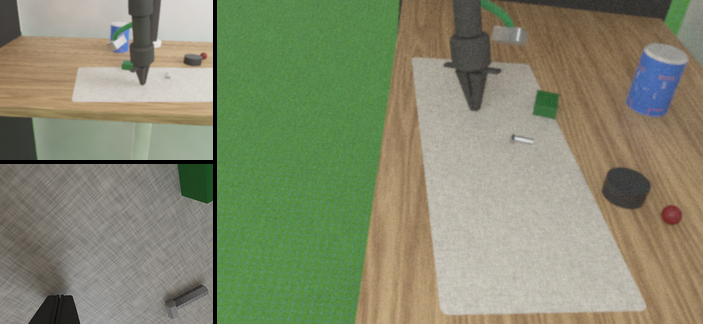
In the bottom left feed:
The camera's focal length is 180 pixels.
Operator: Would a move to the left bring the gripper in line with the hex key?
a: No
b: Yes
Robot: a
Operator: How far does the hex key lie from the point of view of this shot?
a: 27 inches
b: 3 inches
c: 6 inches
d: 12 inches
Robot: c
